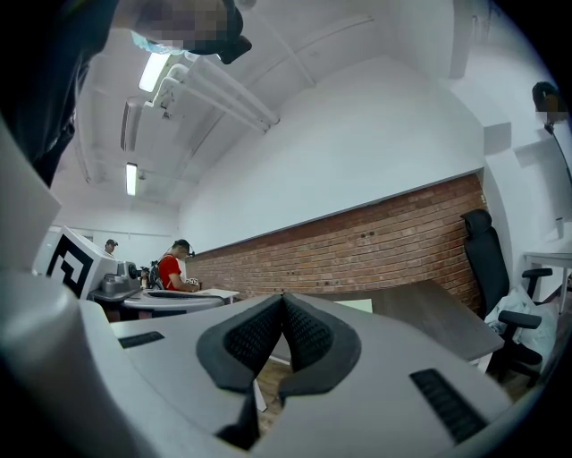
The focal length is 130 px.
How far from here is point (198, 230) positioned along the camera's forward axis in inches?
101.63

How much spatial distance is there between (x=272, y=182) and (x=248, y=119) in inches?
36.38

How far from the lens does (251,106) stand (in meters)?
1.308

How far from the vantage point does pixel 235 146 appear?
2.037m

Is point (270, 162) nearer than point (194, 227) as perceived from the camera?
Yes

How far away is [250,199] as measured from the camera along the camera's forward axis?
1.645 meters

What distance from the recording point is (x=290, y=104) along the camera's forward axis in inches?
56.39

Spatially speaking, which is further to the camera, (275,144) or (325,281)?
(275,144)

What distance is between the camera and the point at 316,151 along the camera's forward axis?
1167 millimetres

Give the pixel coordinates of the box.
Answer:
(356, 308)

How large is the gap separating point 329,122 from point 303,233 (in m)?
1.150

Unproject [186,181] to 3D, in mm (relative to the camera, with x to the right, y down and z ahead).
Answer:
(-2376, -1086, 2769)

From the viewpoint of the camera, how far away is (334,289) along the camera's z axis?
1097 millimetres

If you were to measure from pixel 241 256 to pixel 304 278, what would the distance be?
3.287 feet

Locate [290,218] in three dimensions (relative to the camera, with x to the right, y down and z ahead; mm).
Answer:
(65, -68, 1281)

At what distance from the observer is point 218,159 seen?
237.2 cm

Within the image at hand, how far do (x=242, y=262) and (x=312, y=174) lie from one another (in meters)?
1.469
